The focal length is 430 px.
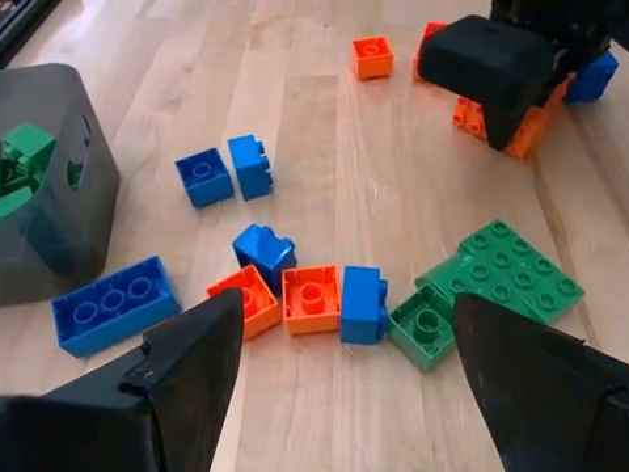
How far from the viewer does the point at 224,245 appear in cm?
28.7

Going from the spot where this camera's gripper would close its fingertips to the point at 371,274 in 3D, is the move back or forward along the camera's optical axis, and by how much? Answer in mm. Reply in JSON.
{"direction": "forward", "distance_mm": 122}

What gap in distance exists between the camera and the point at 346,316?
220mm

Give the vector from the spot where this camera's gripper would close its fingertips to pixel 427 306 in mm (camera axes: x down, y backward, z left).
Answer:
(20, -131, -54)

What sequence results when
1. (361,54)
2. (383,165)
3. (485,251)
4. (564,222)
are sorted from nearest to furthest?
(485,251)
(564,222)
(383,165)
(361,54)

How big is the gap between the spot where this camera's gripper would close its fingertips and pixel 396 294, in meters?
0.153

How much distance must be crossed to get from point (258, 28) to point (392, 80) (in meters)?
0.170

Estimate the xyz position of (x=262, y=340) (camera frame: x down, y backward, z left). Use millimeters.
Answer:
(60, -244, 30)

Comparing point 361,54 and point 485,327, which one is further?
point 361,54

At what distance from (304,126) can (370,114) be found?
5.6cm

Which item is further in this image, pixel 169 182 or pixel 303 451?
pixel 169 182

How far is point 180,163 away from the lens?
30.5 cm

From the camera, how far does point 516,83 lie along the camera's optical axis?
0.207 meters

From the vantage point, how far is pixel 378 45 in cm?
39.1

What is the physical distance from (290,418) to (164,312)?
3.76 inches

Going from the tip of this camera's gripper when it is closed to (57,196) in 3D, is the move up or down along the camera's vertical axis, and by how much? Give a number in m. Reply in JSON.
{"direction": "up", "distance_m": 0.042}

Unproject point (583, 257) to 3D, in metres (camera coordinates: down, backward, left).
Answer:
(0.013, -0.263, -0.168)

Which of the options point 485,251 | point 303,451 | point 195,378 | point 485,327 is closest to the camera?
point 195,378

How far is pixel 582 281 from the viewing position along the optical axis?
25.3 centimetres

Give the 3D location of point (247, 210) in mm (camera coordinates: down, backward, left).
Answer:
(-18, -305, 48)

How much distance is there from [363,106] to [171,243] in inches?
7.75

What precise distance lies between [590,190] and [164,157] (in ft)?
1.050

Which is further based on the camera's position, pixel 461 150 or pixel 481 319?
pixel 461 150

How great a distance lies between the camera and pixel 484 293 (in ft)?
0.762

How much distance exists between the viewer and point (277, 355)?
23.8cm

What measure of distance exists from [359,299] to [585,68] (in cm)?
26.9

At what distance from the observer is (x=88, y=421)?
0.136ft
